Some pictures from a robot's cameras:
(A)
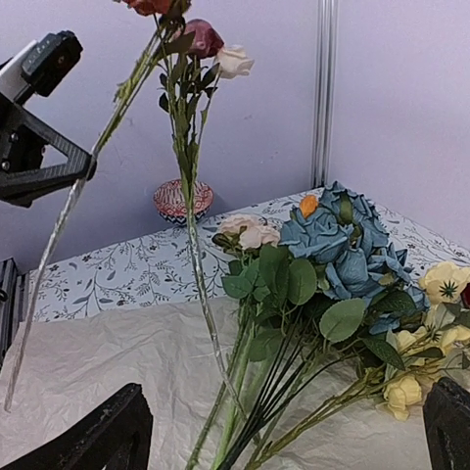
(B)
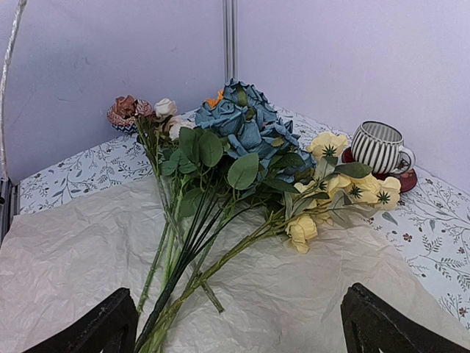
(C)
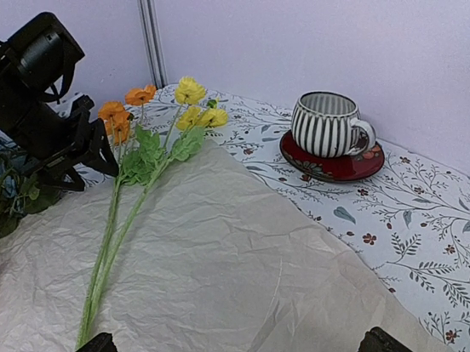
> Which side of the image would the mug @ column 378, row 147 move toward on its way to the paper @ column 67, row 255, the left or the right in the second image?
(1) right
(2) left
2
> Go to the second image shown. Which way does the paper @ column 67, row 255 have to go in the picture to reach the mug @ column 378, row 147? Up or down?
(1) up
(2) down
1
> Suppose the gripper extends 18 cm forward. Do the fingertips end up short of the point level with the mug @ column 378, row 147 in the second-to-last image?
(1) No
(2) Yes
2
